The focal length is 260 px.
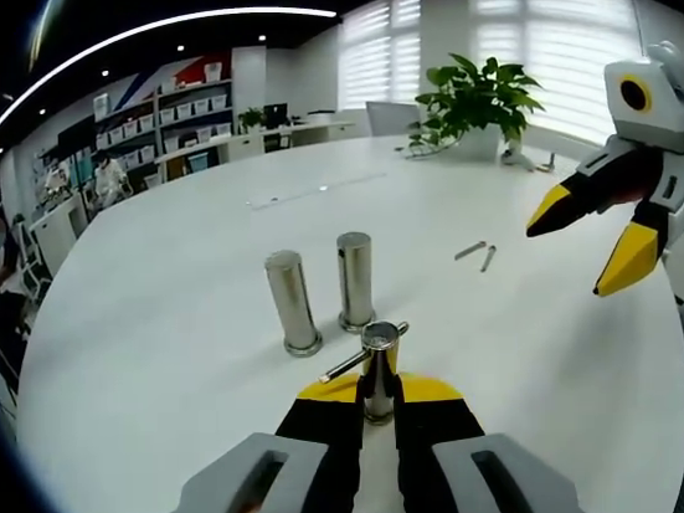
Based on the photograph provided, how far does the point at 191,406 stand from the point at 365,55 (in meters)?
4.187

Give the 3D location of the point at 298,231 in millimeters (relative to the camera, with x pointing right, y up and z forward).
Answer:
(-53, 30, 315)

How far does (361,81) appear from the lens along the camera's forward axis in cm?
325.2

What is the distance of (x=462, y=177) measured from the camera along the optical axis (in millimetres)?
517

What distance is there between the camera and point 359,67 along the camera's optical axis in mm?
3186

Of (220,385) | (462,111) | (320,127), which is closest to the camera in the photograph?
(220,385)

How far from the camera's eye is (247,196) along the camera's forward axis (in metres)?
0.461

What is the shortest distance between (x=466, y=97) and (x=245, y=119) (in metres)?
2.983

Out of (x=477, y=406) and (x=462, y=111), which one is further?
(x=462, y=111)

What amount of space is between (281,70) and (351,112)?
2.554 m

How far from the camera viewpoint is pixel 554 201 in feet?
0.464

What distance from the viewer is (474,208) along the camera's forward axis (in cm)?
35.6

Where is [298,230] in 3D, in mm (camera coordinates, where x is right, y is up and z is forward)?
(-53, 32, 318)

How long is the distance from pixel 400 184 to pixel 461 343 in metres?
0.367

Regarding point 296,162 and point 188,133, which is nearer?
point 296,162

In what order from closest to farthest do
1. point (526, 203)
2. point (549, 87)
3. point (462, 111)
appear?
point (526, 203) < point (462, 111) < point (549, 87)

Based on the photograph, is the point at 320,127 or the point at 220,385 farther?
the point at 320,127

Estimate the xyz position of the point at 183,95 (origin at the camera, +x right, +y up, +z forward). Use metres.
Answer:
(-3.027, 2.912, 3.503)

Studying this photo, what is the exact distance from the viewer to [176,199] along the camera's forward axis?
1.727ft

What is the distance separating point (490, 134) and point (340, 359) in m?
0.783

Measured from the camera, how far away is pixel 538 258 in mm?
228

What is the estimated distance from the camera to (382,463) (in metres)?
0.095

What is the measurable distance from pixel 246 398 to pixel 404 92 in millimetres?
3441
